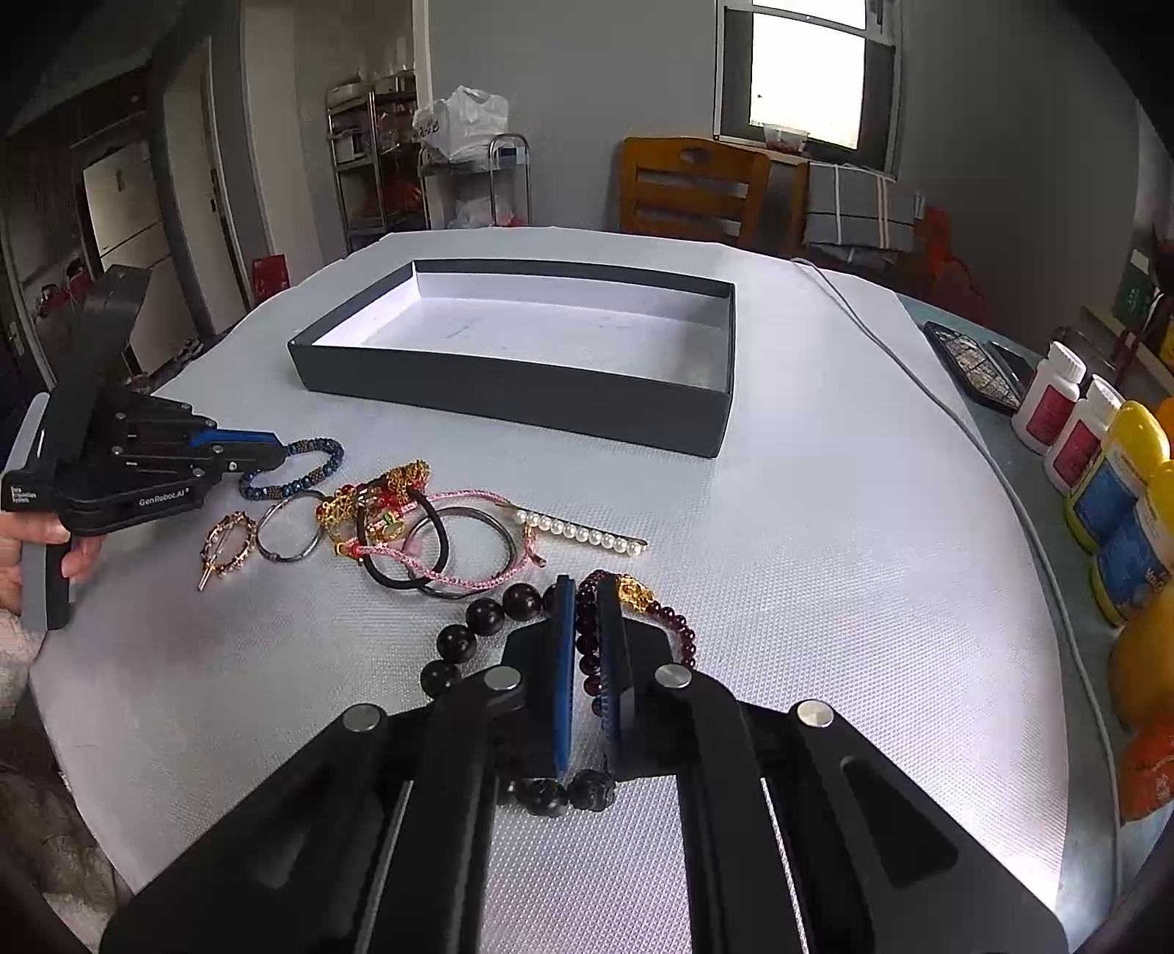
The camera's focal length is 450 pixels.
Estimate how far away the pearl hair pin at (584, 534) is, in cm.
19.2
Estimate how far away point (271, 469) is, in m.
0.224
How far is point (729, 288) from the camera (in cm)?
31.4
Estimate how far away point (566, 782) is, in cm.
12.0
